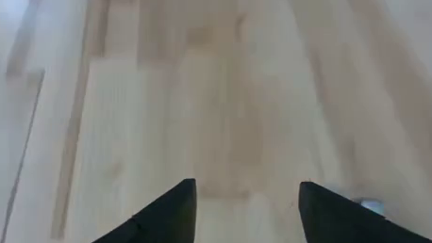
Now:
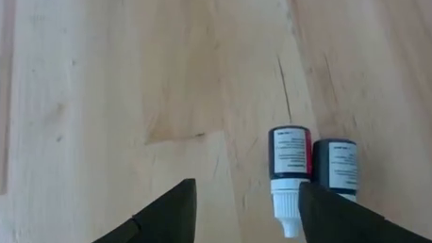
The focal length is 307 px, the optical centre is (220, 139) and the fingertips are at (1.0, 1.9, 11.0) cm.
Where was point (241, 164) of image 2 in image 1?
[281, 223]
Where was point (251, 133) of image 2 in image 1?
[289, 196]
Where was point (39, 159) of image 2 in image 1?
[96, 209]
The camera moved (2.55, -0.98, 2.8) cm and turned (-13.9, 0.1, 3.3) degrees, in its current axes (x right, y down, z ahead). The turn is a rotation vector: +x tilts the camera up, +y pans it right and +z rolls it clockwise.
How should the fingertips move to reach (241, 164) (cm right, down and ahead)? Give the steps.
In image 1: (281, 223)
Lens distortion: small
Without the rotation = (281, 223) rotated by (13.9, -0.1, -3.3) degrees = (281, 143)
Shift in x = 281 − 241 = 40 px
Pixels from centre = 281 − 220 = 61 px
Depth = (focal length × move right − pixels from centre × move ahead) ÷ shift = (307 × 2.55 − 61 × 2.8) ÷ 40 = (782.85 − 170.8) ÷ 40 = 612.05 ÷ 40 = 15.3 cm
Right of the camera = (x − centre x) × depth ÷ focal length = (241 − 220) × 15.3 ÷ 307 = 1.0 cm
Down from the camera = (y − centre y) × depth ÷ focal length = (164 − 139) × 15.3 ÷ 307 = 1.2 cm
From the fingertips = (right, down, depth) − fingertips = (1.0, 1.2, 15.3) − (1.0, 1.9, 11.0) = (0.0, -0.7, 4.3) cm
Between the fingers? no
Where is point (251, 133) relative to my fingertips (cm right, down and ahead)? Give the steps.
In image 1: (289, 196)
Lens distortion: small
Without the rotation = (289, 196) rotated by (13.9, -0.1, -3.3) degrees = (288, 117)
Shift in x = 288 − 251 = 37 px
Pixels from centre = 288 − 220 = 68 px
Depth = (focal length × move right − pixels from centre × move ahead) ÷ shift = (307 × 2.55 − 68 × 2.8) ÷ 37 = (782.85 − 190.4) ÷ 37 = 592.45 ÷ 37 = 16.0 cm
Right of the camera = (x − centre x) × depth ÷ focal length = (251 − 220) × 16.0 ÷ 307 = 1.6 cm
Down from the camera = (y − centre y) × depth ÷ focal length = (133 − 139) × 16.0 ÷ 307 = -0.3 cm
From the fingertips = (right, down, depth) − fingertips = (1.6, -0.3, 16.0) − (1.0, 1.9, 11.0) = (0.6, -2.2, 5.0) cm
Between the fingers? no
